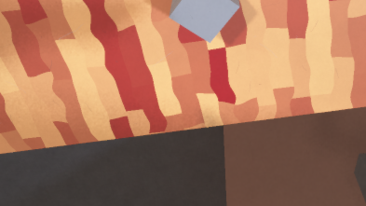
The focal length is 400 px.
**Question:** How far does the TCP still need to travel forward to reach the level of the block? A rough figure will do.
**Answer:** 10 cm.

